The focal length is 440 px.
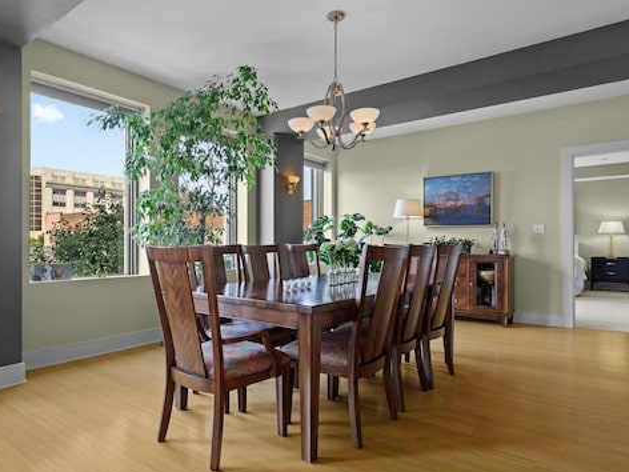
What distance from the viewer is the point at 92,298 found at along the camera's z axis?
3.88 meters

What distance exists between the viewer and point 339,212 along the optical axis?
7284mm

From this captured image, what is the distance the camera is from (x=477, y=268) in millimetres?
5590

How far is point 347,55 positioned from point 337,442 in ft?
10.6

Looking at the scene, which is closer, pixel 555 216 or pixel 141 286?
pixel 141 286

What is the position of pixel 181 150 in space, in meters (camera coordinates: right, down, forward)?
(-1.20, -0.77, 3.95)

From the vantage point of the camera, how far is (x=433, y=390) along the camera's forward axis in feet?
10.1

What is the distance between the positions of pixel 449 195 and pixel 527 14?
3.03 metres

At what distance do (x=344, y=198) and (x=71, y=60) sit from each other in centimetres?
441

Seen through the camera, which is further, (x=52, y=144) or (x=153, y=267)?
(x=52, y=144)

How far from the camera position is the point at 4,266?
9.85 ft

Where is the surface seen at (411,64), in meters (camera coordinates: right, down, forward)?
(0.91, -1.62, 4.29)

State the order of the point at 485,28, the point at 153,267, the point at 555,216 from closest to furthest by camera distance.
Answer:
the point at 153,267 → the point at 485,28 → the point at 555,216

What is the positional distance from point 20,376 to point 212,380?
1.98 meters

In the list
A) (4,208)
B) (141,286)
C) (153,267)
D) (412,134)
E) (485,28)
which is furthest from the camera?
(412,134)

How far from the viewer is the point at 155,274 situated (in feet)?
7.11

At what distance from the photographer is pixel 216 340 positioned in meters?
1.97

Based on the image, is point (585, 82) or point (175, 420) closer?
point (175, 420)

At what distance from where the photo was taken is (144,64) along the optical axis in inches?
163

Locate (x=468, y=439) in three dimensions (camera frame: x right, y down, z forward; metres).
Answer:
(0.80, 1.06, 2.30)

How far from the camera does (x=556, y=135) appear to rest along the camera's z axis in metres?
5.51

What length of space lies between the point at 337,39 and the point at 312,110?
0.82 metres

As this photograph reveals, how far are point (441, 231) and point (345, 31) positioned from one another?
3529 millimetres
